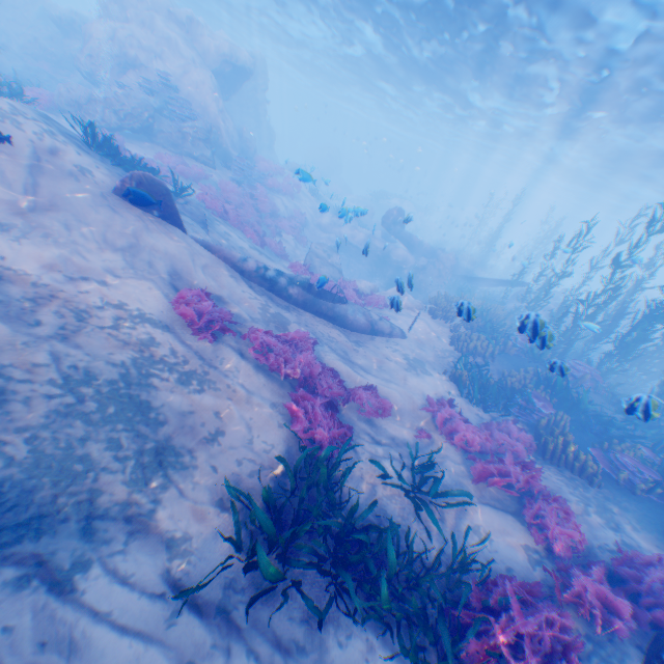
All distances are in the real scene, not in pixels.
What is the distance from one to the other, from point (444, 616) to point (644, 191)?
1673 inches

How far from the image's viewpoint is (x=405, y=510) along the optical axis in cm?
634

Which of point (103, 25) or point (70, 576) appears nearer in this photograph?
point (70, 576)

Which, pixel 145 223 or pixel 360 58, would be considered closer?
pixel 145 223

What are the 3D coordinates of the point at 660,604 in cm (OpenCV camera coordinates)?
(521, 432, 527)

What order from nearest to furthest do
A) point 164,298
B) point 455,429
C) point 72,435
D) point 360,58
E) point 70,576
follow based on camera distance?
1. point 70,576
2. point 72,435
3. point 164,298
4. point 455,429
5. point 360,58

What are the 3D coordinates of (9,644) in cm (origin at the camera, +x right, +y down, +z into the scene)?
(-301, 292, 310)

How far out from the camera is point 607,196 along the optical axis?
4031 cm

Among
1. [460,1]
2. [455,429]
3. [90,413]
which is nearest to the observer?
[90,413]

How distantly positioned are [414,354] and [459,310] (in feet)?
16.3

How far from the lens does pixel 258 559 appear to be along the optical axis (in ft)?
13.9

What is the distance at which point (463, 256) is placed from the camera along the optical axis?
30891 millimetres

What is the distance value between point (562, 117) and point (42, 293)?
30364mm

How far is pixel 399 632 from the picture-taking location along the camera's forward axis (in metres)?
4.48

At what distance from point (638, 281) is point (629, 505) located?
1181 cm

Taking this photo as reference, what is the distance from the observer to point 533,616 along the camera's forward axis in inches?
184

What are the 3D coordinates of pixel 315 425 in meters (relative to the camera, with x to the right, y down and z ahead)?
(-0.33, 1.94, 6.84)

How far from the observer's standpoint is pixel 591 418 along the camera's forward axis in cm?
1115

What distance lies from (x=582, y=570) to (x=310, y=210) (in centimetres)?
2550

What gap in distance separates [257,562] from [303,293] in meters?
8.20

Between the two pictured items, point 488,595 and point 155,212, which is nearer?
point 488,595

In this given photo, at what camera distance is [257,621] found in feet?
13.7

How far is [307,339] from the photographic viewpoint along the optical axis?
8891 mm
